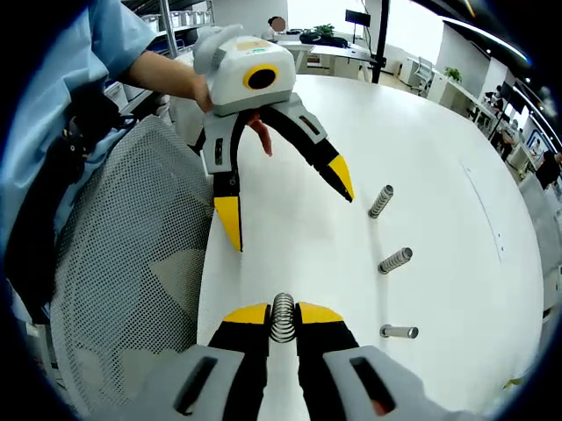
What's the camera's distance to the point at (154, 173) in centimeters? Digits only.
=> 19.8
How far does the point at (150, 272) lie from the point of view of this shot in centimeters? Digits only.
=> 18.2
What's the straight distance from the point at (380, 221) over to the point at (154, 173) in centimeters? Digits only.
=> 31.6
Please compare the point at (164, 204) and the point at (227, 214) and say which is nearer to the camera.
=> point at (227, 214)
